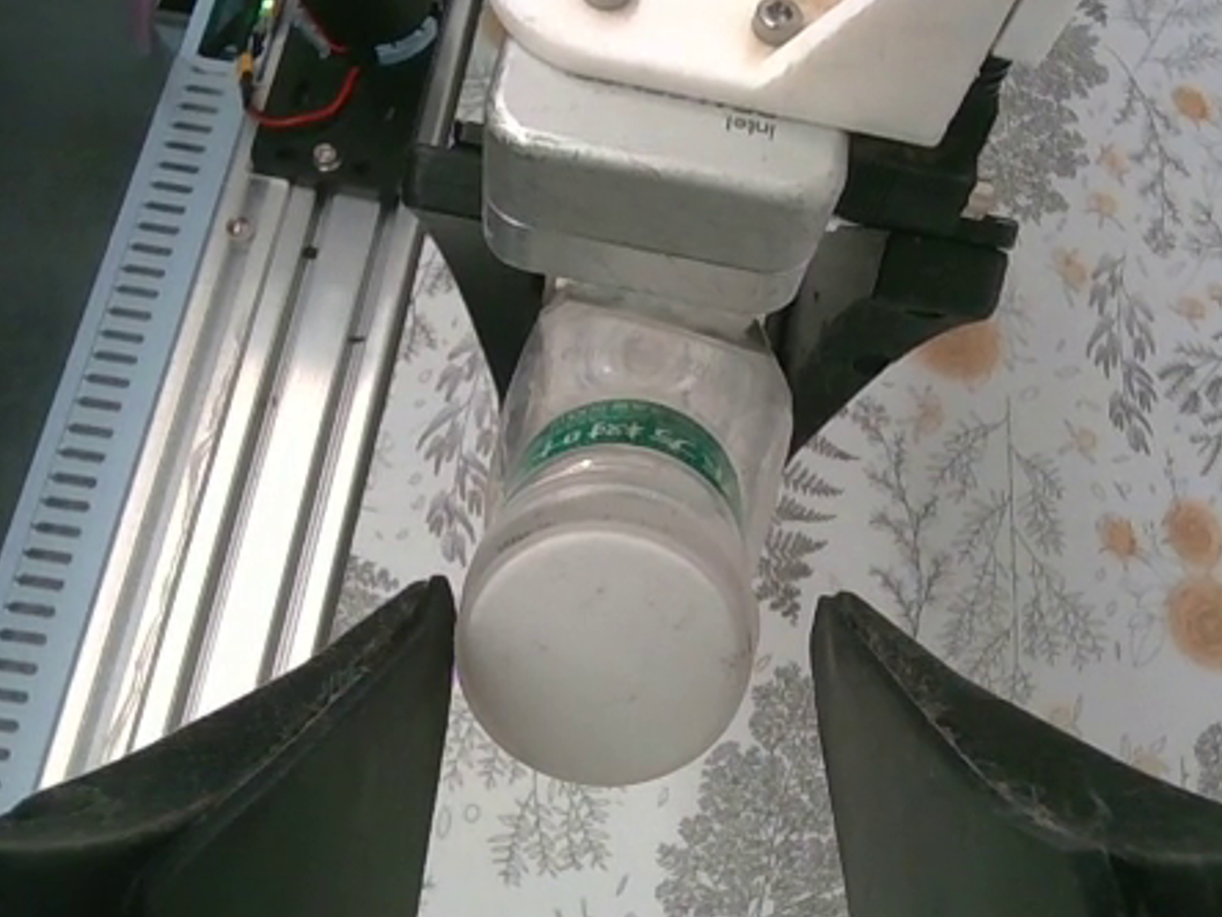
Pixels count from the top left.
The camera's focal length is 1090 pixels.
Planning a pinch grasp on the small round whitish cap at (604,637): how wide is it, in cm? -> 4 centimeters
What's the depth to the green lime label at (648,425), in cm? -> 18 centimeters
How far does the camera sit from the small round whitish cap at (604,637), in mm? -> 139 millimeters
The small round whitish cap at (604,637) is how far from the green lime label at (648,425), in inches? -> 2 inches
